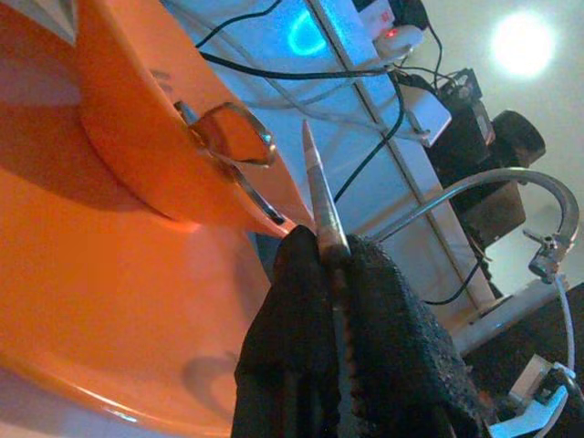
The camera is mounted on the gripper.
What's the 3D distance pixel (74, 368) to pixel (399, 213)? Somewhere around 60.1 centimetres.
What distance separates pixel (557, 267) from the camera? 42.2 centimetres, roughly.
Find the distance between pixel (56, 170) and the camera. Roughly 14.4 centimetres.
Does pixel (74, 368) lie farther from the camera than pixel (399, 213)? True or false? False.
